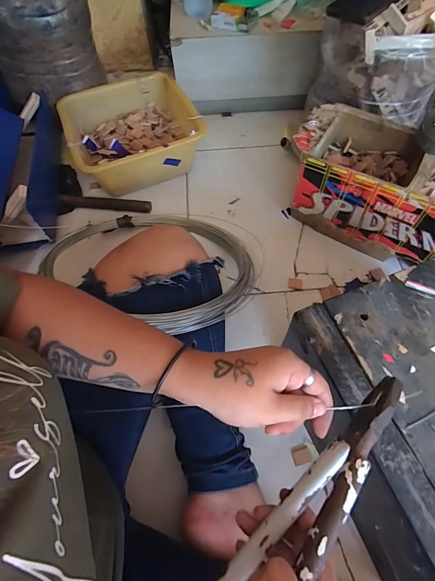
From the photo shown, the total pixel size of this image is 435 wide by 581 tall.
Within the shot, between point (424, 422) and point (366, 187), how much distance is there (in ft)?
1.131

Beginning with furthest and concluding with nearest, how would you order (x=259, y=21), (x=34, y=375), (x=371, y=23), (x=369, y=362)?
(x=259, y=21) > (x=371, y=23) > (x=369, y=362) > (x=34, y=375)

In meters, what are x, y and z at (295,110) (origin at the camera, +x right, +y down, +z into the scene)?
(0.209, -0.490, 0.804)

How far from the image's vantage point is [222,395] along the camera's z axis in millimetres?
247

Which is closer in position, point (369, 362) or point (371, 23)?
point (369, 362)

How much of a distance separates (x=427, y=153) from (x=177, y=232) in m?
0.384

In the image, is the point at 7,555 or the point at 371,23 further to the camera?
the point at 371,23

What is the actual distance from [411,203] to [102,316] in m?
0.470

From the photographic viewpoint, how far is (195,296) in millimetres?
452

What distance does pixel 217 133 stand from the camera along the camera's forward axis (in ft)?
2.588

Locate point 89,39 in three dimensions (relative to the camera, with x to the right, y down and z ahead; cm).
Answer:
(-27.6, -54.7, 62.5)

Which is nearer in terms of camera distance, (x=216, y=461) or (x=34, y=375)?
(x=34, y=375)

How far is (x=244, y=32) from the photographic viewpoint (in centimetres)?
63.7

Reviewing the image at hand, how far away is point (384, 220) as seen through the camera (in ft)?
1.758

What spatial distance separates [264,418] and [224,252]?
0.410 meters

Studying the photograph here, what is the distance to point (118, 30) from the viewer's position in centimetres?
79.6

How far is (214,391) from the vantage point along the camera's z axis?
0.816 feet

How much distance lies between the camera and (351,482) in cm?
25.3

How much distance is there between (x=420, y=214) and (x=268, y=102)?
516 millimetres

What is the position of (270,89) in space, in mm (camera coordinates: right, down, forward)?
(135, -518, 755)

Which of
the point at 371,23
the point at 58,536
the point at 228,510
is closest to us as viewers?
the point at 58,536

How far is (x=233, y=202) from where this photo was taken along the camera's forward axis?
0.689 m

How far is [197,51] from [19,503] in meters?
0.801
